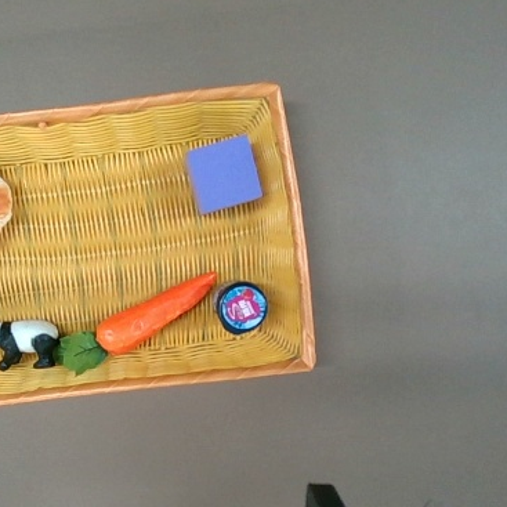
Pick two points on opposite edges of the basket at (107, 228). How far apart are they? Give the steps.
Real span: about 27.8 cm
Edges: (78, 106), (114, 390)
Apparent span = sqrt((114 - 78)^2 + (390 - 106)^2) = 286 px
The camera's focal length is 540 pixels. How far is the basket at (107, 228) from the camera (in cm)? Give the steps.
Distance = focal length * real span / apparent span = 540 * 27.8 / 286 = 52.5 cm
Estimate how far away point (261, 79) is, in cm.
56.3
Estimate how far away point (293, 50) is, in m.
0.559
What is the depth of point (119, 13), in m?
0.552
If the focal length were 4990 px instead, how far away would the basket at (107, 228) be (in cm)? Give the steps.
Distance = focal length * real span / apparent span = 4990 * 27.8 / 286 = 485.0 cm
